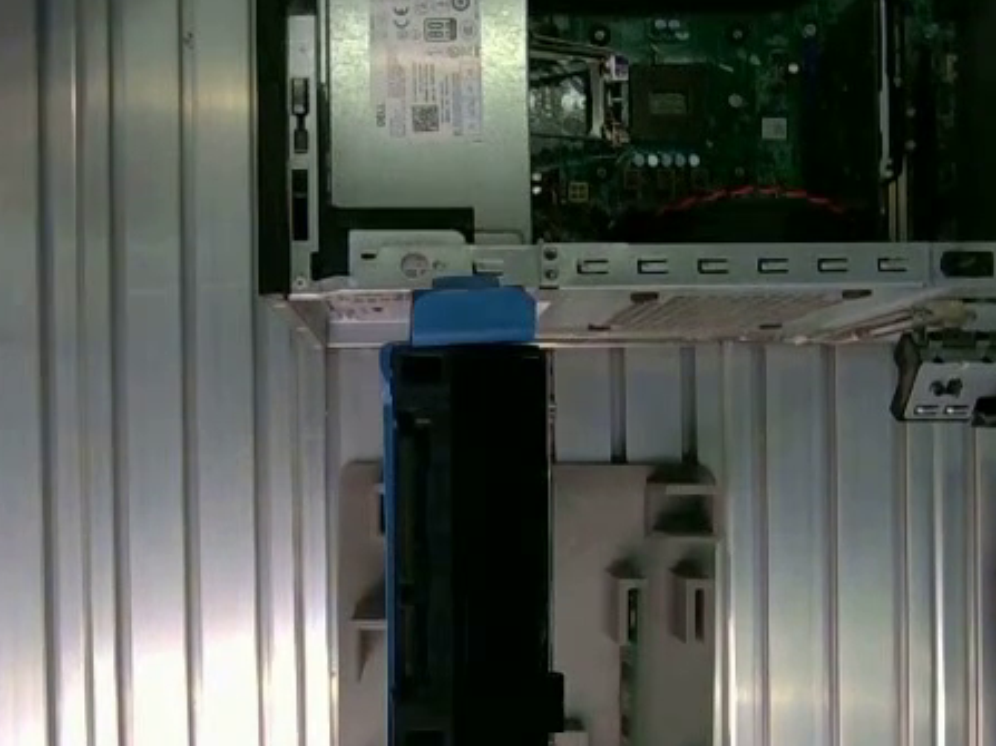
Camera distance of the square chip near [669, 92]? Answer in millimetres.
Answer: 470 millimetres
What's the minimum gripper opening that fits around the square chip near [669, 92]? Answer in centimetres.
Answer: 4.0 centimetres
